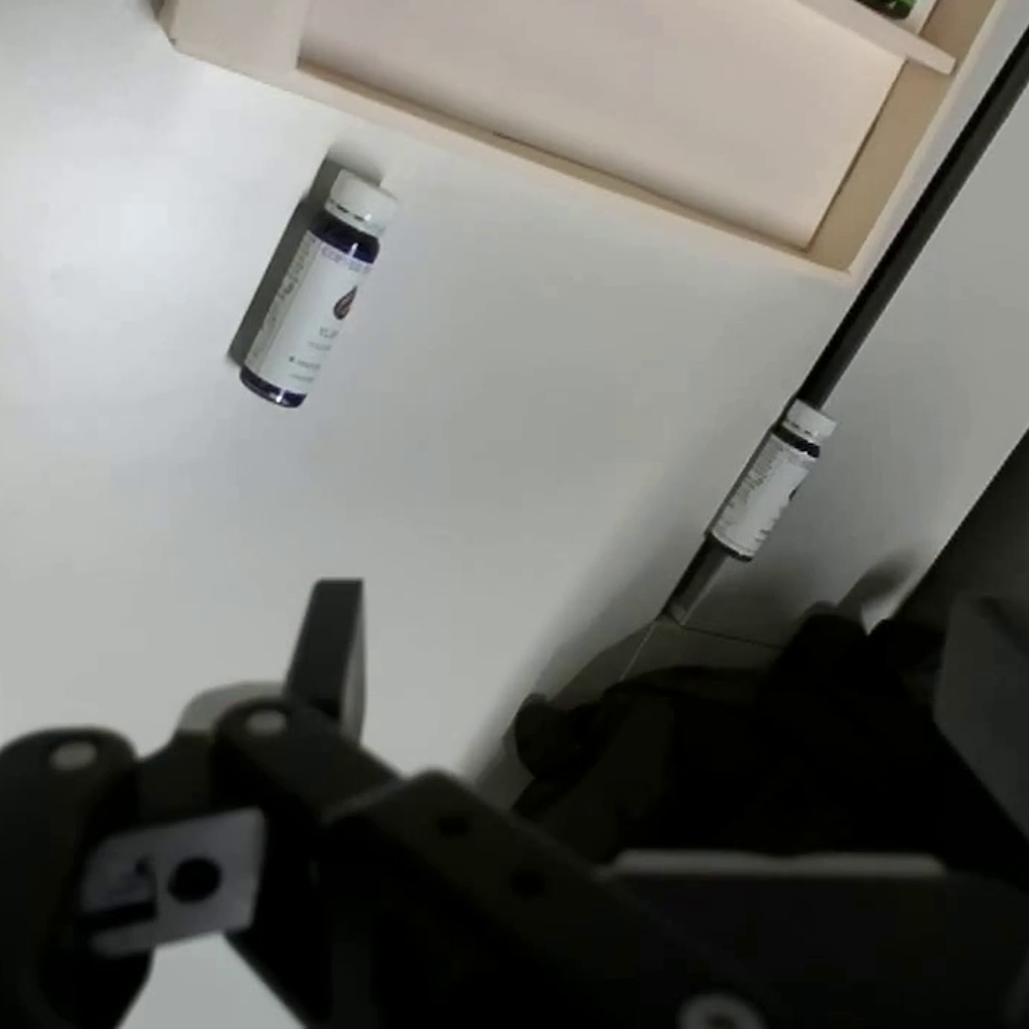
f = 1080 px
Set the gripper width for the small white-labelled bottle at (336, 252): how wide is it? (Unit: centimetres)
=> 2.4 cm.
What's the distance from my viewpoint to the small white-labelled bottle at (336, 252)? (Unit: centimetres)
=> 34.8 cm.
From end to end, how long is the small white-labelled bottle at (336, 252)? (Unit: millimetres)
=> 79 mm.
